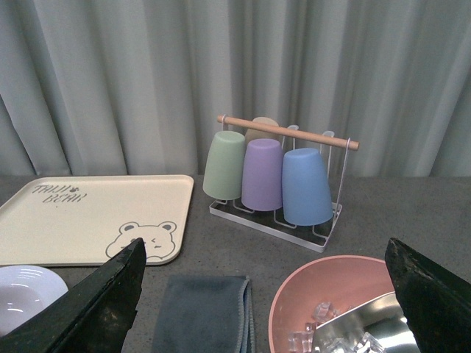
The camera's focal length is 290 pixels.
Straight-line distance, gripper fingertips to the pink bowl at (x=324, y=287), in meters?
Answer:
~0.289 meters
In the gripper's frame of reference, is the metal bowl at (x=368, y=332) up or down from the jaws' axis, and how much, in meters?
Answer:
Down 0.232 meters
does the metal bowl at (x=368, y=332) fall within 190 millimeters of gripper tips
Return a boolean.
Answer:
False
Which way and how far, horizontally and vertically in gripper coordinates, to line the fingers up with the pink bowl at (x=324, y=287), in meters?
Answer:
Right 0.098 meters, down 0.218 meters
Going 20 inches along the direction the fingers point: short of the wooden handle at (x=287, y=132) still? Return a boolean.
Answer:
False
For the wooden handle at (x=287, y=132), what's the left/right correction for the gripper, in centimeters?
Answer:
Right 8.1 centimeters
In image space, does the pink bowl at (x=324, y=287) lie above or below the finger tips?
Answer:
Below
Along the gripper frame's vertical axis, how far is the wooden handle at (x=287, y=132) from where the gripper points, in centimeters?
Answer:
Down 11.6 centimeters
